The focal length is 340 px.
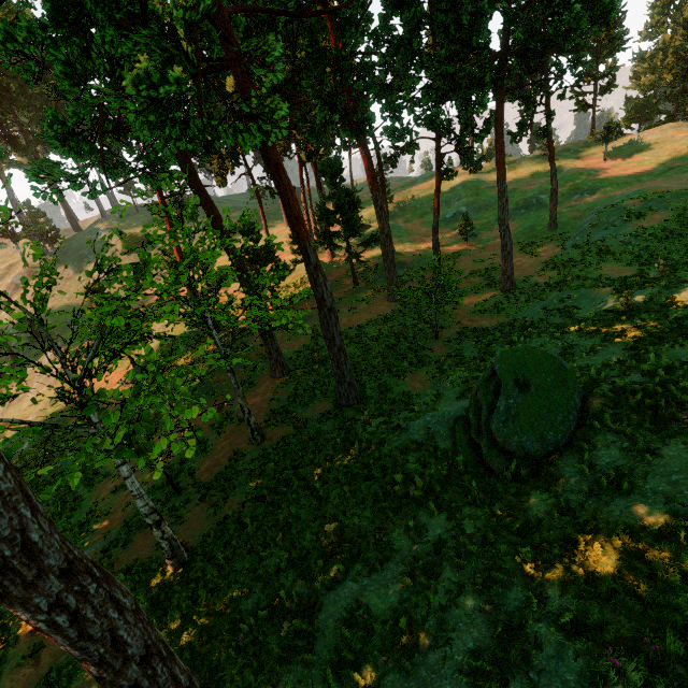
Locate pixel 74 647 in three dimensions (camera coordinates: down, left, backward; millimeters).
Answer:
(4214, 3737, -4773)

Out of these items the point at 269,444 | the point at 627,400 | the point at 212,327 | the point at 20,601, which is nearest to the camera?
the point at 20,601

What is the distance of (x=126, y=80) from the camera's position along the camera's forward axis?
7.18m

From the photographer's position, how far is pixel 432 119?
68.1 feet

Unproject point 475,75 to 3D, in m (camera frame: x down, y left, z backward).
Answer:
(-16.34, -8.02, -20.95)

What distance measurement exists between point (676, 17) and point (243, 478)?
327 ft

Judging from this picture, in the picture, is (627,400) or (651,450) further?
(627,400)

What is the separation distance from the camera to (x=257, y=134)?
11.1m

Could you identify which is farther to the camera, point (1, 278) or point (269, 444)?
point (1, 278)

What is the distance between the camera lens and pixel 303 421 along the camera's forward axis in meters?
17.8

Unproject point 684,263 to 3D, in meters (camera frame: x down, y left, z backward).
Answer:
(-4.14, -17.59, -17.78)

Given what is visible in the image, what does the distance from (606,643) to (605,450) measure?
4538mm

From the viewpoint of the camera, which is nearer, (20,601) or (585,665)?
(20,601)

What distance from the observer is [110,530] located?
52.2 feet

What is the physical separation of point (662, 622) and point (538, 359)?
248 inches

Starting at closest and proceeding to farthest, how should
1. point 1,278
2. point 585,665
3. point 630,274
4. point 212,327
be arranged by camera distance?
point 585,665 → point 212,327 → point 630,274 → point 1,278

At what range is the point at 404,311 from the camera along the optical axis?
27422mm

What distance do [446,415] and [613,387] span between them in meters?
4.76

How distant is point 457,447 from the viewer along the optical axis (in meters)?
10.6

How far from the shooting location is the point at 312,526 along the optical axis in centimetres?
1102

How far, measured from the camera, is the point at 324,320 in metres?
16.7

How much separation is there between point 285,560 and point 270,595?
96 cm

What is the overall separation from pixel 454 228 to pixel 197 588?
141ft
